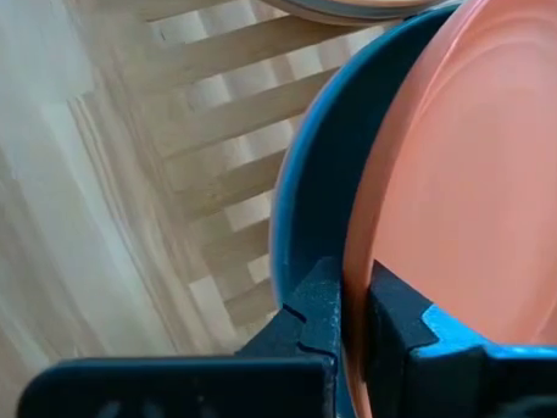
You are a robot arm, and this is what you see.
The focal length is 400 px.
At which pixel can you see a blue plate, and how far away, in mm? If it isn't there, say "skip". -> (321, 170), 146 millimeters
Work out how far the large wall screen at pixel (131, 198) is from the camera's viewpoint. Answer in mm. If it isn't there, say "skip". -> skip
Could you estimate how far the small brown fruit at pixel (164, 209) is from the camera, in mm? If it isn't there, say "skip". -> skip
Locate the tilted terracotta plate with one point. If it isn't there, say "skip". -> (522, 170)
